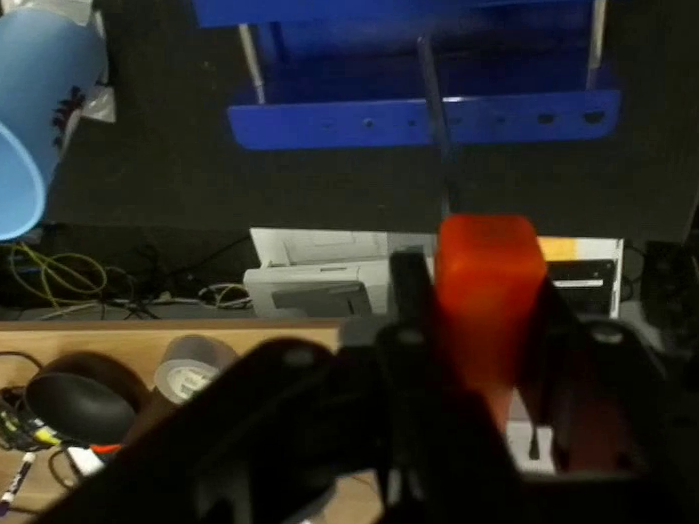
Input: Give the depth of the spot at <659, 208> relative to the camera.
A: 5.0 cm
B: 22.2 cm
C: 10.5 cm
D: 46.9 cm
Output: D
Input: So how far away from us is the spot at <517, 363> in this picture?
A: 32.1 cm
B: 14.9 cm
Output: B
Input: Find which of the spot at <593, 16> and the spot at <587, 171> lies farther from the camera.
A: the spot at <593, 16>
B: the spot at <587, 171>
Output: B
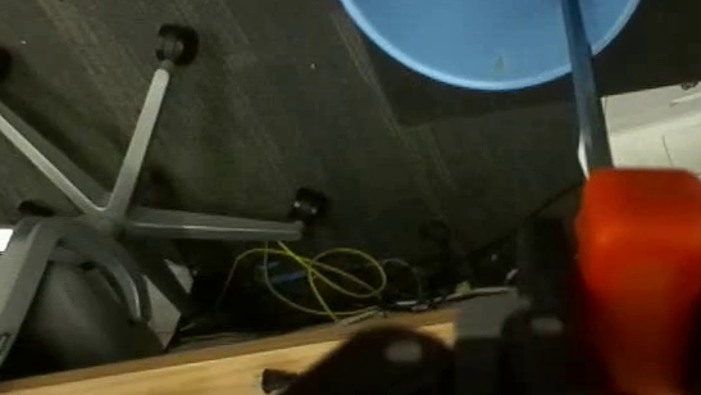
Input: Give the depth of the spot at <67, 137> relative to the camera.
A: 88.5 cm
B: 44.4 cm
C: 176.6 cm
Output: C
Input: So how far away from us is the spot at <481, 380> in this picture?
A: 12.2 cm
B: 18.9 cm
C: 7.9 cm
D: 29.1 cm
Output: A
Input: Find which of the spot at <638, 330> and the spot at <133, 380> lies farther from the camera.
A: the spot at <638, 330>
B: the spot at <133, 380>
Output: B
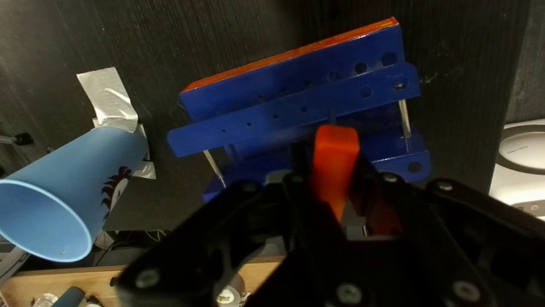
Input: Give the depth of the spot at <122, 38> relative to the camera.
A: 15.6 cm
B: 29.2 cm
Output: B
Input: So how far away from us is the spot at <113, 160> in this picture?
A: 55.7 cm
B: 103.6 cm
C: 29.9 cm
Output: C
Input: Find which of the spot at <75, 121> and the spot at <337, 169> lies farther from the camera.
A: the spot at <75, 121>
B: the spot at <337, 169>
Output: A
